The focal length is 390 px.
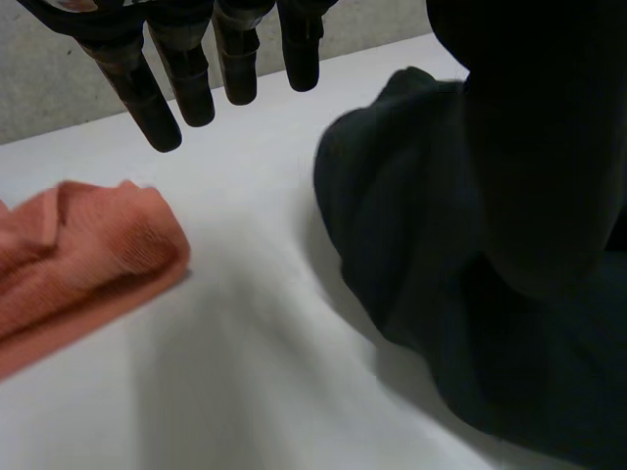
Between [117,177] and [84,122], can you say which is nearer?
[117,177]

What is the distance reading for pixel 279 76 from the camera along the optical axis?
2.242ft

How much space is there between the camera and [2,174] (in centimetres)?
46.6

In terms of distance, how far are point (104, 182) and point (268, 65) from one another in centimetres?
41.8

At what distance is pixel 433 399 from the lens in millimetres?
195

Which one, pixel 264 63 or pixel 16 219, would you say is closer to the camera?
pixel 16 219

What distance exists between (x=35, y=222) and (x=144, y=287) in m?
0.094

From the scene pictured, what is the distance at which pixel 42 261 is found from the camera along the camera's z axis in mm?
237

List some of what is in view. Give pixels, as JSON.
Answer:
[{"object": "fine ribbed weave", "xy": [89, 255]}]

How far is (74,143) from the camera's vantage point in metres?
0.531

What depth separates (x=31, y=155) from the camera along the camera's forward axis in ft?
1.681

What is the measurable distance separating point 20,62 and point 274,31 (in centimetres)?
39.3

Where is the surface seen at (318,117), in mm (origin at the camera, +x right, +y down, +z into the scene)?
(6, -155, 490)

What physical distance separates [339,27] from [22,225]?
2.207 ft

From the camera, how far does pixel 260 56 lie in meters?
0.694

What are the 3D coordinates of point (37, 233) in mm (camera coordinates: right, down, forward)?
(-184, -3, 254)

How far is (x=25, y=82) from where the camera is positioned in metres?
0.547

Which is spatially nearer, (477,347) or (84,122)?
(477,347)
